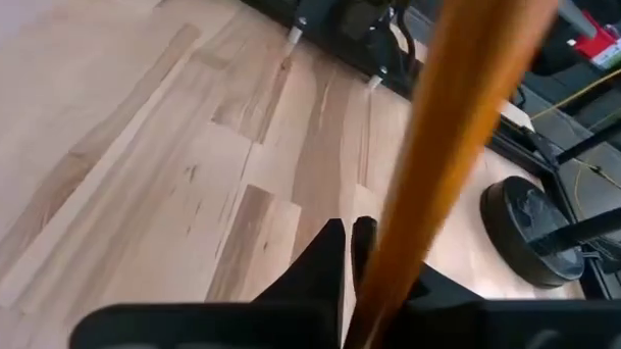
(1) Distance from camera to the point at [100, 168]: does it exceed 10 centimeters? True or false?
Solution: True
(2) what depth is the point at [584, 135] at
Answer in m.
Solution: The depth is 3.015 meters.
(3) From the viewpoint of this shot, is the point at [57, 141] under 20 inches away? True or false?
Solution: True
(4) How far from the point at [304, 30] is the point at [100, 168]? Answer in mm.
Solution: ~245 millimeters
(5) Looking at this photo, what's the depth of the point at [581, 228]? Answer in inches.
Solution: The point at [581, 228] sits about 13.4 inches away.
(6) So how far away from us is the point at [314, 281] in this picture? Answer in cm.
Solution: I'd say 6.4 centimeters.
